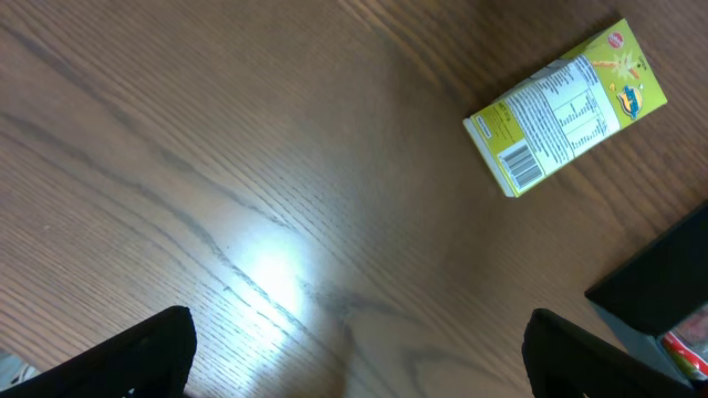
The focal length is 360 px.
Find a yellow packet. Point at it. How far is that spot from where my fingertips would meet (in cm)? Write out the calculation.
Where the fingertips would meet: pixel (352, 326), depth ≈ 9.5 cm
Yellow packet: pixel (593, 92), depth ≈ 28.7 cm
Ahead = object depth - fingertip depth = 28.7 - 9.5 = 19.2 cm
Right of the fingertips ≈ 19.2 cm
Down from the fingertips ≈ -12.0 cm
Distance = √(ahead² + right² + down²) = √(19.2² + 19.2² + (-12.0)²) = 29.7 cm
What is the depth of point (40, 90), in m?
0.314
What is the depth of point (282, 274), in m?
0.337
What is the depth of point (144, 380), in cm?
7.6
